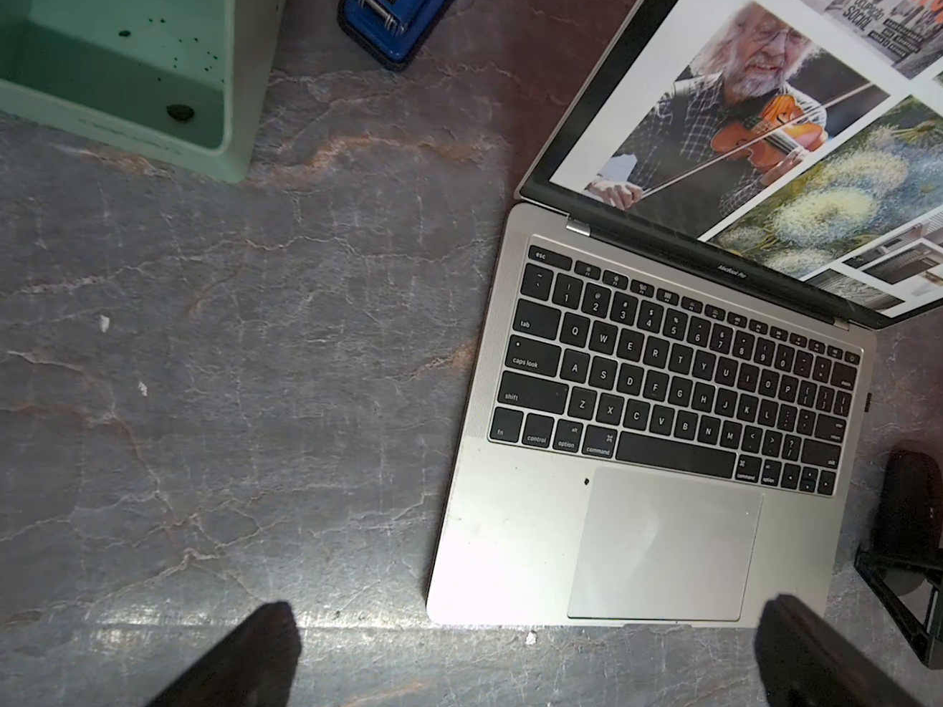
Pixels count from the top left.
I can touch the silver-grey laptop at pixel column 827, row 150 with my fingertips by moving fourteen centimetres right, six centimetres up and seventeen centimetres forward.
For alignment with the green organizer at pixel column 105, row 28, the direction of travel is left.
The forward distance from the fingertips along the gripper's pointing direction to the green organizer at pixel column 105, row 28 is seventeen centimetres.
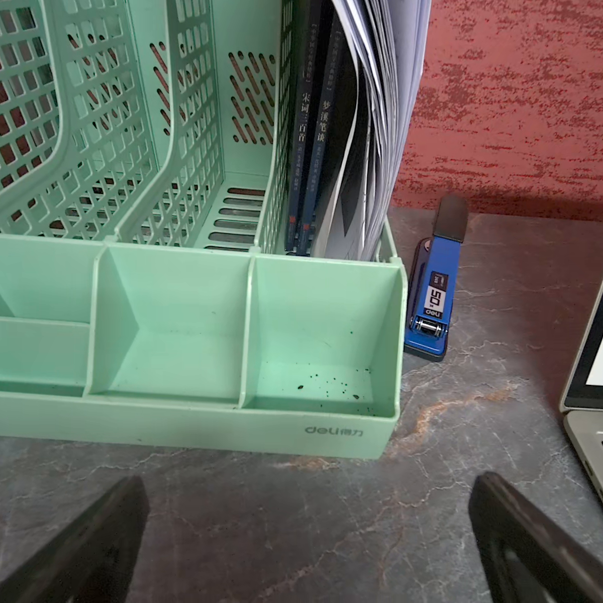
For alignment with the blue stapler at pixel column 437, row 249, the direction of travel is right.
The forward distance from the fingertips along the gripper's pointing direction to the blue stapler at pixel column 437, row 249 is twenty centimetres.
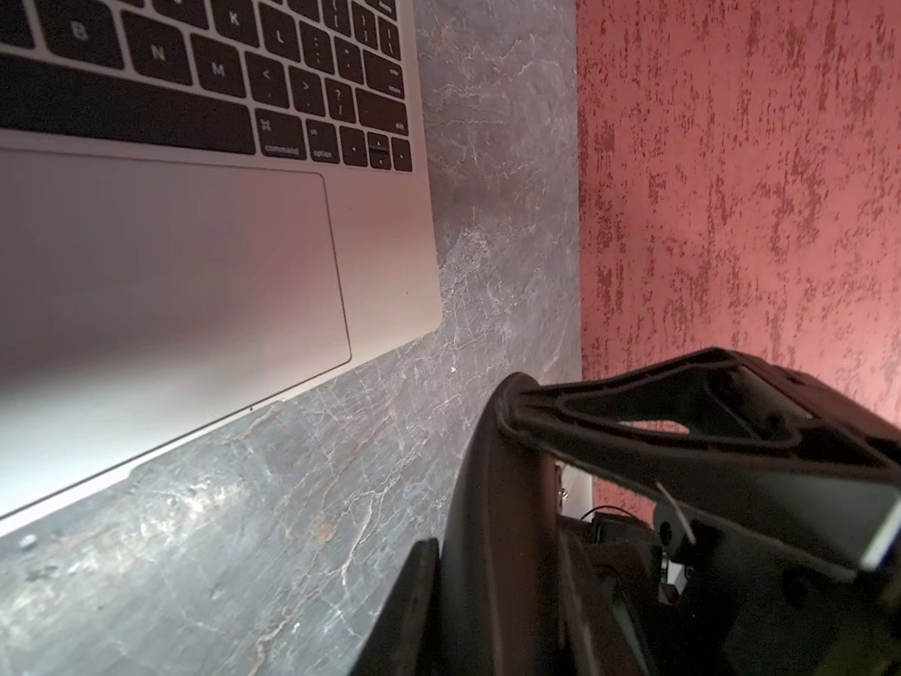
For alignment with the laptop at pixel column 178, row 250, the direction of travel is left.
The forward distance from the fingertips along the gripper's pointing direction to the laptop at pixel column 178, row 250 is seven centimetres.
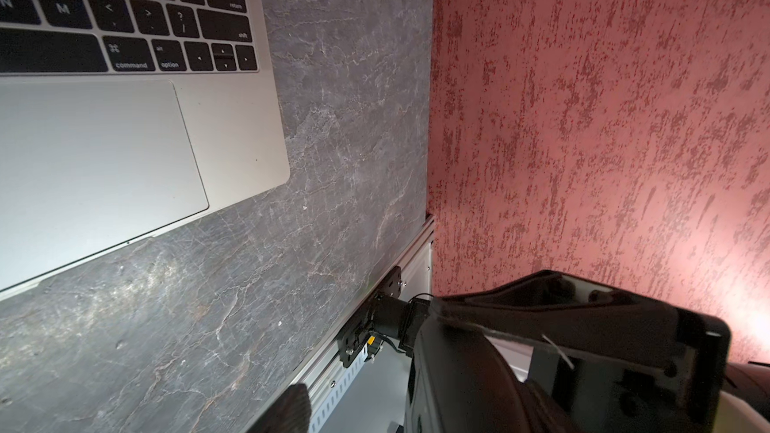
For alignment with the silver-grey laptop at pixel column 136, row 127, the direction of travel is left.
The forward distance from the fingertips along the gripper's pointing direction to the silver-grey laptop at pixel column 136, row 127 is thirteen centimetres.
